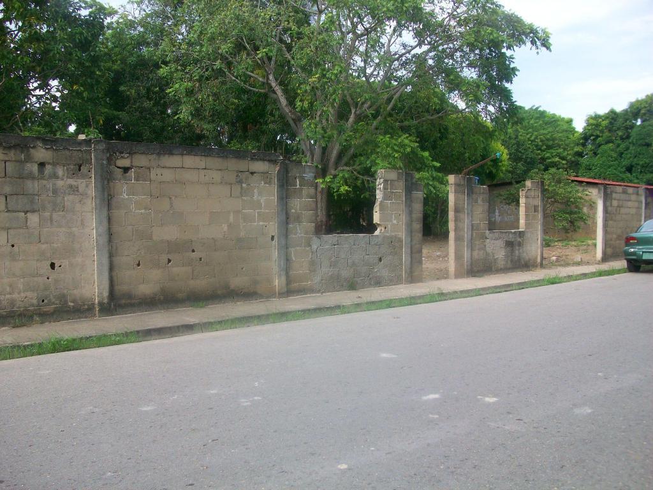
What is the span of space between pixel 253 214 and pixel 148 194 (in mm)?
1995

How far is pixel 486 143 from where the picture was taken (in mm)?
28938

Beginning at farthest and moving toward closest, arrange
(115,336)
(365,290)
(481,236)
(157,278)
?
(481,236) > (365,290) > (157,278) > (115,336)

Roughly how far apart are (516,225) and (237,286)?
23006mm

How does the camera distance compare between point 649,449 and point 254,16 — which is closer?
point 649,449

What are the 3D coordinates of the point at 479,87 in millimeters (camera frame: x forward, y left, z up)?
(18672, -5104, 5275)

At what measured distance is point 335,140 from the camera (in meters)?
19.3

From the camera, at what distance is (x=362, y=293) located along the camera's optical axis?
11477 millimetres

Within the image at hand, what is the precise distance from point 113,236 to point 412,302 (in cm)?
556

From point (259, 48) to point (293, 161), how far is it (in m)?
4.33

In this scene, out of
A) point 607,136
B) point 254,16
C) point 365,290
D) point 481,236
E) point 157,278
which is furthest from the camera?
point 607,136

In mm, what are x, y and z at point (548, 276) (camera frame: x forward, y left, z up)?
(14328, -5699, -810)

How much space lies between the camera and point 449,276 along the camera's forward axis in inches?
552

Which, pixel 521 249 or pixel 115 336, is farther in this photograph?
pixel 521 249

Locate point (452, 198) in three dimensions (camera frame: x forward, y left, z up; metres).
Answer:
(13.82, -3.12, 1.16)

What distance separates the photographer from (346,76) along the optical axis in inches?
690

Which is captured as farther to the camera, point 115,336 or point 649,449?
point 115,336

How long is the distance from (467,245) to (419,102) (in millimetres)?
8203

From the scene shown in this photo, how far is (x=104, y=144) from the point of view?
28.5 ft

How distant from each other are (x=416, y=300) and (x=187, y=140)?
1500 centimetres

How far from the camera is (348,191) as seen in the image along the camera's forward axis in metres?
23.8

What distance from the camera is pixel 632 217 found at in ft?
64.0

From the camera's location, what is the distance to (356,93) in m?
18.1
